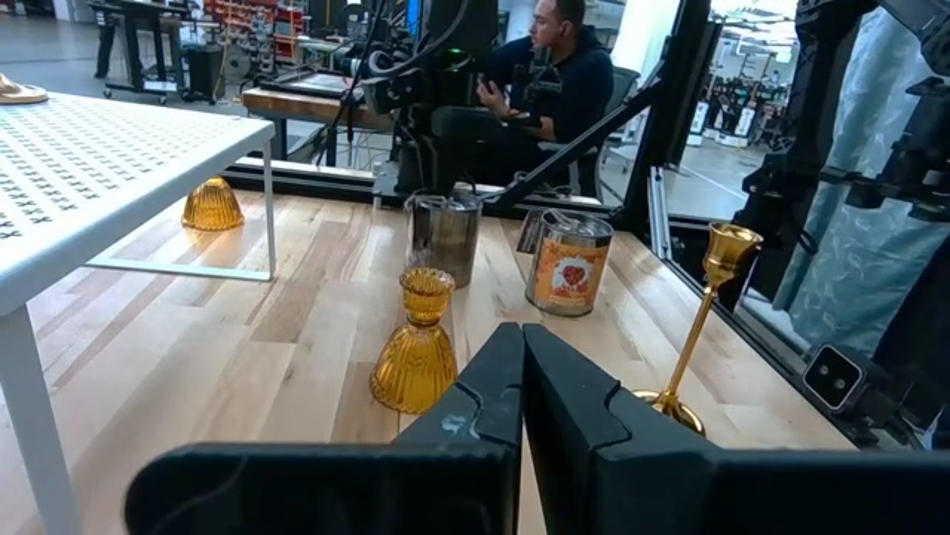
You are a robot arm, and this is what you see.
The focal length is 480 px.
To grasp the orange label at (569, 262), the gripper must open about 6 centimetres.
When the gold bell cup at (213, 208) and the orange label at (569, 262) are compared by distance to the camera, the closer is the orange label.
